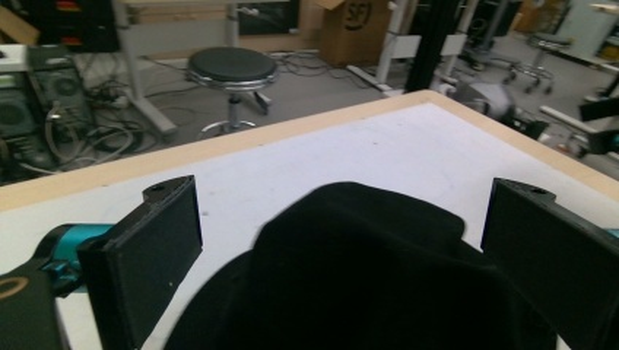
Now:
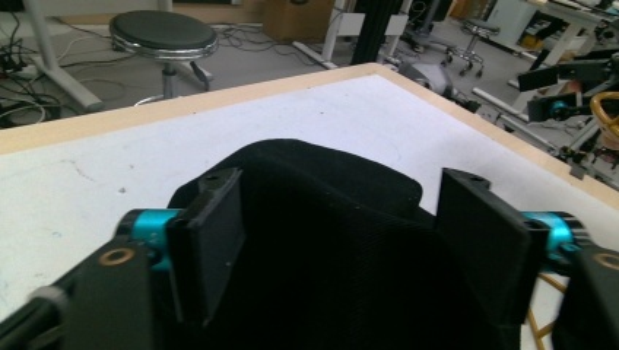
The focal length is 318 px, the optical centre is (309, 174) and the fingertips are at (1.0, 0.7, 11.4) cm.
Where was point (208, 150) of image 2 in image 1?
[273, 180]
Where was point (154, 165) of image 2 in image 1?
[229, 192]
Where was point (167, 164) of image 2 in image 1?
[239, 191]
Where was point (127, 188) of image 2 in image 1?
[209, 212]
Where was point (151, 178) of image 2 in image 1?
[227, 204]
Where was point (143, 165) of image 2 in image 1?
[221, 192]
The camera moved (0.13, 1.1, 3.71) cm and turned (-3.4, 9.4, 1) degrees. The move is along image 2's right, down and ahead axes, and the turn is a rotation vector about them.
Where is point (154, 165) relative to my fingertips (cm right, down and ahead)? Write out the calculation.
Match in image 1: (229, 192)
Lens distortion: small
With the camera's turn undone = (229, 192) rotated by (3.4, -9.4, -1) degrees = (171, 176)
Shift in x = 171 - 154 = 17 px
Pixels from centre = 171 - 309 = -138 px
Depth = (focal length × move right - pixels from centre × move ahead) / shift = (318 × 0.13 - (-138) × 3.71) / 17 = (41.34 - (-511.98)) / 17 = 553.32 / 17 = 32.5 cm
Right of the camera ≈ -16.0 cm
Down from the camera ≈ -1.0 cm
From the fingertips = (right, down, depth) - fingertips = (-16.0, -1.0, 32.5) - (1.0, 0.7, 11.4) = (-17.0, -1.7, 21.1) cm
Is that point where the fingertips would close? no
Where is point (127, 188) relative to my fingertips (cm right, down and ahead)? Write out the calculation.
Match in image 1: (209, 212)
Lens distortion: small
With the camera's turn undone = (209, 212) rotated by (3.4, -9.4, -1) degrees = (149, 197)
Shift in x = 149 - 127 = 22 px
Pixels from centre = 149 - 309 = -160 px
Depth = (focal length × move right - pixels from centre × move ahead) / shift = (318 × 0.13 - (-160) × 3.71) / 22 = (41.34 - (-593.6)) / 22 = 634.94 / 22 = 28.9 cm
Right of the camera ≈ -16.7 cm
Down from the camera ≈ 1.3 cm
From the fingertips = (right, down, depth) - fingertips = (-16.7, 1.3, 28.9) - (1.0, 0.7, 11.4) = (-17.7, 0.6, 17.5) cm
Is that point where the fingertips would close? no
